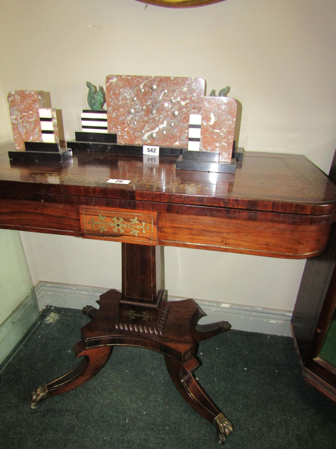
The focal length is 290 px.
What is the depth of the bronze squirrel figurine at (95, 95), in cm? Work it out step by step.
Endpoints: (90, 82), (91, 109)
Real size ≈ 11.1 cm
Apparent size = √((91 - 90)² + (109 - 82)²) = 27 px
Depth = focal length · real size / apparent size = 290 · 11.1 / 27 = 119.2 cm
